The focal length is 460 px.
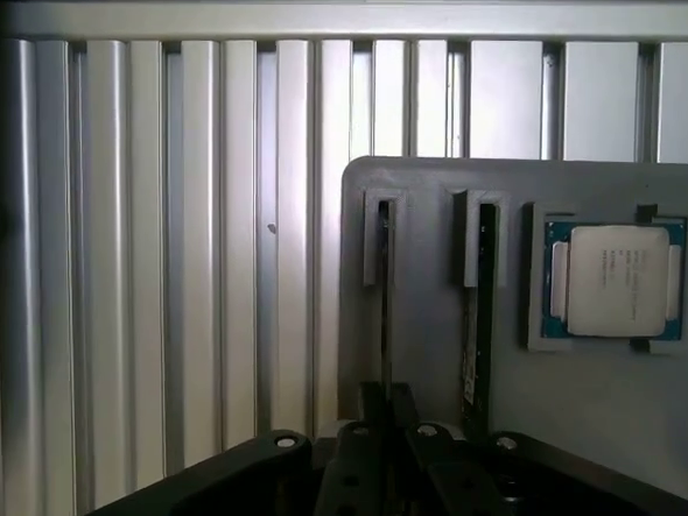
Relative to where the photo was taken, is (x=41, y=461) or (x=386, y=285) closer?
(x=386, y=285)

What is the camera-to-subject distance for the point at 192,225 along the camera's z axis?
19.6cm

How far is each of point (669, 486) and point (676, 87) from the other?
16.6cm

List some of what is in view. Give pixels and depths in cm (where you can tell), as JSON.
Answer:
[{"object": "grey holder", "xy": [428, 274], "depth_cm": 18.5}, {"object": "ram", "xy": [385, 303]}, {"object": "desk", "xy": [151, 262], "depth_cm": 19.7}, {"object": "processor", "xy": [616, 281], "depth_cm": 17.0}]

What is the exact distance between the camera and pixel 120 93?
7.64 inches

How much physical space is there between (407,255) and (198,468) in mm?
117

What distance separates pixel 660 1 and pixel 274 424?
242mm

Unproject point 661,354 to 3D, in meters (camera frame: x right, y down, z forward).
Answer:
(0.130, 0.040, 0.184)

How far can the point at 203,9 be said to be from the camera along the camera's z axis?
0.191 m

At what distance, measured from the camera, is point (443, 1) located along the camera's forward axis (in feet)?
0.621

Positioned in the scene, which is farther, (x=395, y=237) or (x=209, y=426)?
(x=209, y=426)

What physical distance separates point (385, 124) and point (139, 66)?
0.107m

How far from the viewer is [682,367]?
0.184 meters

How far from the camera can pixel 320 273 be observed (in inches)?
7.71

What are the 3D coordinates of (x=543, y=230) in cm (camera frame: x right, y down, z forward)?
(7.6, -1.1, 17.3)

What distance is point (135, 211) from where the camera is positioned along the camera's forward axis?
19.7 centimetres

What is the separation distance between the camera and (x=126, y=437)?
19.9 cm
